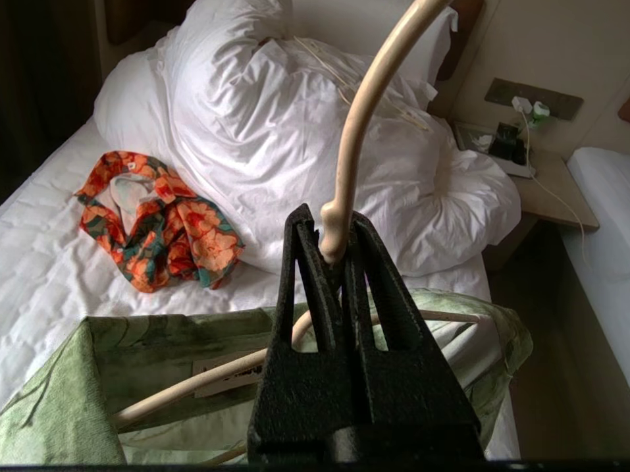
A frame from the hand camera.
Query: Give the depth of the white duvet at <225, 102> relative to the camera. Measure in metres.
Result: roughly 0.870 metres
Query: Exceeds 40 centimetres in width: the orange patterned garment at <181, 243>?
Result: no
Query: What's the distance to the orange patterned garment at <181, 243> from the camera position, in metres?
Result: roughly 0.871 metres
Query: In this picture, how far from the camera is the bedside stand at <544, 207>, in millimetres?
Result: roughly 1453 millimetres
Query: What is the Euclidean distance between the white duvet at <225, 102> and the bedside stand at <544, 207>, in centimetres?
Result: roughly 116.6 centimetres
